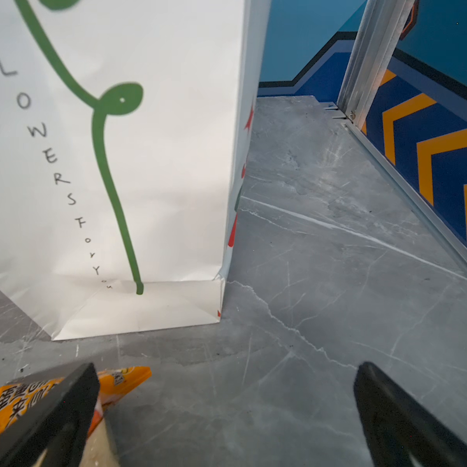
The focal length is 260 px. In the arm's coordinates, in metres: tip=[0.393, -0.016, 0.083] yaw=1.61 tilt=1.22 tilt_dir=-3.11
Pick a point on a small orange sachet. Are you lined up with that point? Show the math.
Small orange sachet: at (22, 398)
Spot straight below the gripper: (220, 417)
Error right in the picture ≈ -0.102 m
Error up in the picture ≈ 0.005 m
Picture right, in the arm's axes = (cos(yaw), sin(yaw)) = (cos(1.61), sin(1.61)) = (-0.039, 0.999)
Picture up, in the arm's axes = (-sin(yaw), cos(yaw)) = (-0.999, -0.039)
Move = error right × picture right + error up × picture up = -0.102 × (-0.039, 0.999) + 0.005 × (-0.999, -0.039) = (-0.001, -0.102) m
Goal = tip + move = (0.393, -0.016) + (-0.001, -0.102) = (0.392, -0.118) m
Length of the move = √((-0.001)² + (-0.102)²) = 0.102 m
Lined up (within 0.02 m)? 0.102 ≥ 0.02, so no
